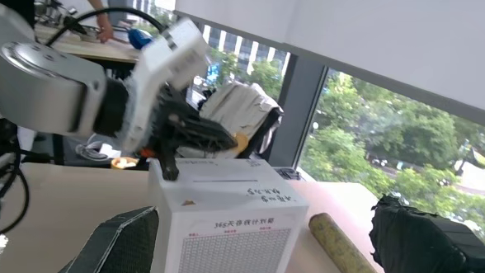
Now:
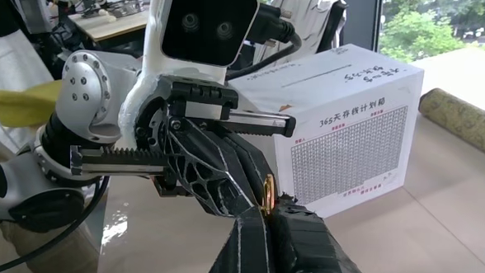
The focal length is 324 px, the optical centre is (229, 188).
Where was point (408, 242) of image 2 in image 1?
out of view
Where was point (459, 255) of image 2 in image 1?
out of view
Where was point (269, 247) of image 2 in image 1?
on the gripper
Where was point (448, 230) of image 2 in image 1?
out of view
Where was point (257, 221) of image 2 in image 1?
on the gripper
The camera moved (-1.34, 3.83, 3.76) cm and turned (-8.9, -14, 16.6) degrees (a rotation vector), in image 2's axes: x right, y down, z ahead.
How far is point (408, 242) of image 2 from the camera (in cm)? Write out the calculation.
Match in image 1: out of view, so can't triangulate
Estimated depth ≈ 34.3 cm
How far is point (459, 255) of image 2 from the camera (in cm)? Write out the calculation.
Match in image 1: out of view, so can't triangulate
Estimated depth ≈ 31.7 cm
